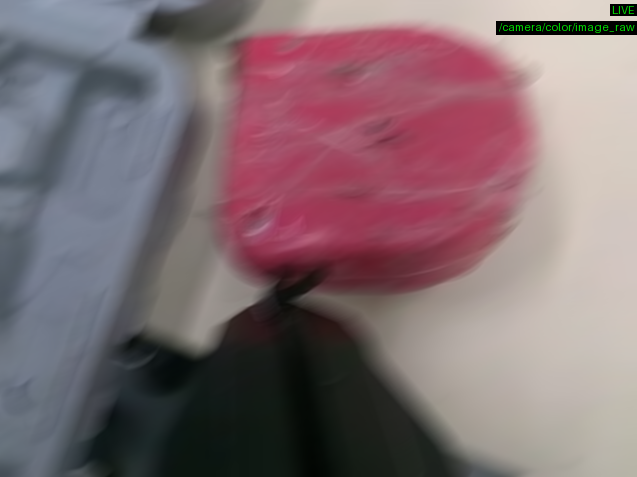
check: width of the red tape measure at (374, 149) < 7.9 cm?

yes

